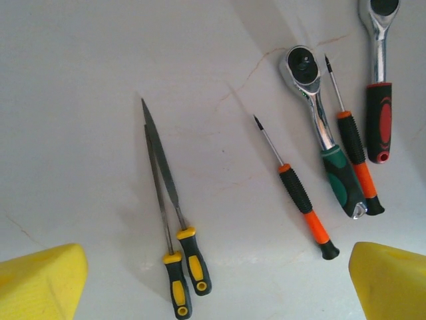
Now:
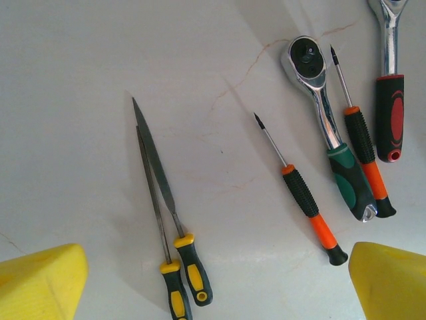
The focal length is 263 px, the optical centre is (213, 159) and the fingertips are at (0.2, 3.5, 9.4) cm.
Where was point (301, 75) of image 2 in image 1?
[297, 81]
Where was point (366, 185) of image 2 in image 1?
[357, 184]
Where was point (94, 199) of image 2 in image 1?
[102, 192]
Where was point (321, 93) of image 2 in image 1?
[315, 98]
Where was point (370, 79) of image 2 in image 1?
[361, 85]
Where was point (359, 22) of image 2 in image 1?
[351, 34]
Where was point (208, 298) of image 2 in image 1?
[208, 288]
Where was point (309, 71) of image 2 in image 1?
[304, 77]
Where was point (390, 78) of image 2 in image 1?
[379, 85]
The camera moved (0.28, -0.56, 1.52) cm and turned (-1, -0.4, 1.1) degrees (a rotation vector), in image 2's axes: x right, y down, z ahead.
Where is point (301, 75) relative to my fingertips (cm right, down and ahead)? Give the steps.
Same point in image 1: (297, 81)
Lens distortion: small
Corrected for the turn = (297, 81) rotated by (1, 0.4, -1.1) degrees = (298, 74)
Shift in x = 298 - 301 = -3 px, too small to triangulate
Depth by eye ≈ 18.6 cm
Right of the camera = (x - centre x) * depth / focal length = (301 - 213) * 18.6 / 263 = 6.2 cm
Down from the camera = (y - centre y) * depth / focal length = (75 - 159) * 18.6 / 263 = -5.9 cm
Offset = (right, down, depth) - fingertips = (6.2, -5.9, 18.6) - (0.2, 3.5, 9.4) = (6.0, -9.4, 9.2) cm
If I closed now, would that point be between the fingertips? no
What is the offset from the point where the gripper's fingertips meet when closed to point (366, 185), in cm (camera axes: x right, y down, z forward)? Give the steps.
Same point in image 1: (357, 184)
Lens distortion: small
Corrected for the turn = (357, 184) rotated by (1, 0.4, -1.1) degrees = (360, 177)
Shift in y = 177 - 185 = -8 px, too small to triangulate
Depth by eye ≈ 20.4 cm
Right of the camera = (x - centre x) * depth / focal length = (366 - 213) * 20.4 / 263 = 11.9 cm
Down from the camera = (y - centre y) * depth / focal length = (185 - 159) * 20.4 / 263 = 2.0 cm
Offset = (right, down, depth) - fingertips = (11.9, 2.0, 20.4) - (0.2, 3.5, 9.4) = (11.7, -1.5, 11.0) cm
If I closed now, would that point be between the fingertips? no
